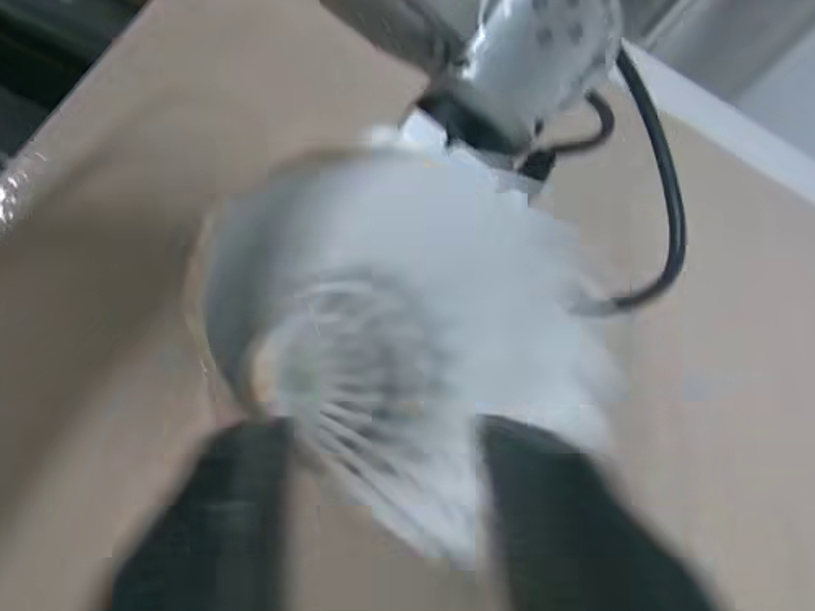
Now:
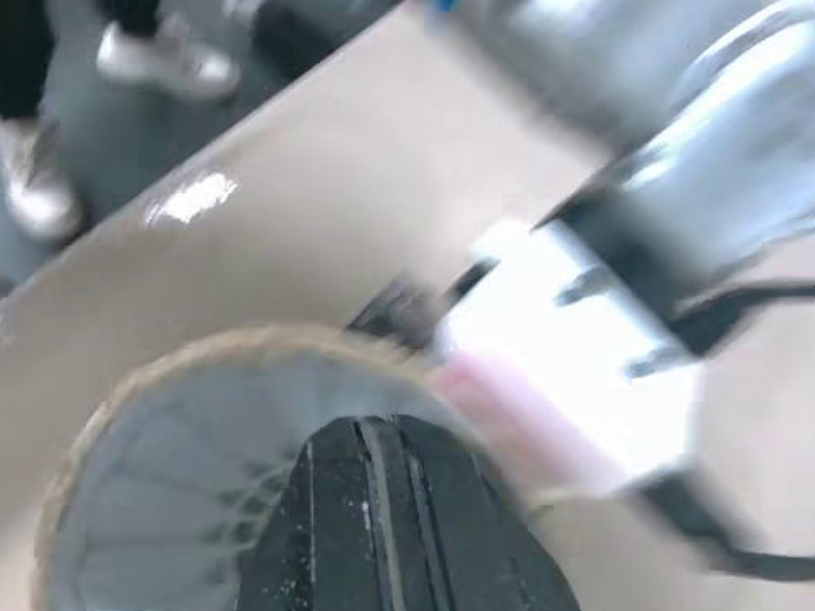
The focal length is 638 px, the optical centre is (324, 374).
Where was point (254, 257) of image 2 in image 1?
[129, 219]
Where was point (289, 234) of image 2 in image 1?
[152, 194]
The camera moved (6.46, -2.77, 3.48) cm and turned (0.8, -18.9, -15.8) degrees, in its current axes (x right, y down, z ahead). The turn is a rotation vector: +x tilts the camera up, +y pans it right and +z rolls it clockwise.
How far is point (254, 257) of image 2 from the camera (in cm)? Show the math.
Same point in image 1: (129, 219)
Lens distortion: small
Corrected for the turn = (129, 219) rotated by (-0.8, 18.9, 15.8) degrees = (389, 216)
Shift in x = 389 - 254 = 135 px
Pixels from centre = 389 - 324 = 65 px
Depth = (focal length × move right - pixels from centre × move ahead) / shift = (638 × 6.46 - 65 × 3.48) / 135 = (4121.48 - 226.2) / 135 = 3895.28 / 135 = 28.9 cm
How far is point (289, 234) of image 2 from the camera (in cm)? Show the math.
Same point in image 1: (152, 194)
Lens distortion: small
Corrected for the turn = (152, 194) rotated by (-0.8, 18.9, 15.8) degrees = (417, 197)
Shift in x = 417 - 289 = 128 px
Pixels from centre = 417 - 324 = 93 px
Depth = (focal length × move right - pixels from centre × move ahead) / shift = (638 × 6.46 - 93 × 3.48) / 128 = (4121.48 - 323.64) / 128 = 3797.84 / 128 = 29.7 cm
